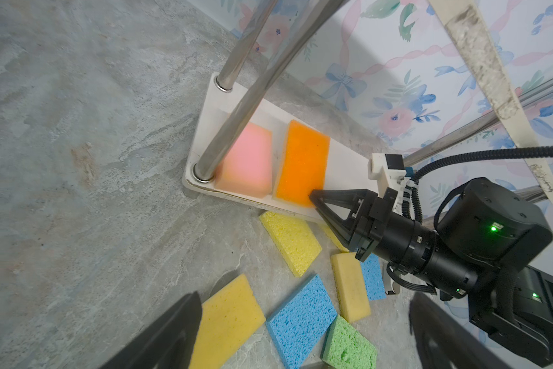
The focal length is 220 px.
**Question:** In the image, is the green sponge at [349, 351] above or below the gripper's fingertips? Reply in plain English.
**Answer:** In the image, the green sponge at [349, 351] is below the gripper's fingertips.

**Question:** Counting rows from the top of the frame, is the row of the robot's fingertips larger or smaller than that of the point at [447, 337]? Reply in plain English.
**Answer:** The row number is smaller for the robot's fingertips.

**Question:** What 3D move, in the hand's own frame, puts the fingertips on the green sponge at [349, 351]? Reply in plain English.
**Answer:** 7.7 cm right, 33.2 cm down and 14.6 cm forward.

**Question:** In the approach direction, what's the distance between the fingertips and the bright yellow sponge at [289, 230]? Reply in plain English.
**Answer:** Around 24.7 cm forward.

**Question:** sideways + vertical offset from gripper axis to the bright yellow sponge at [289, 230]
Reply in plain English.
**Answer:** The gripper should go 2.9 cm left and 16.7 cm down.

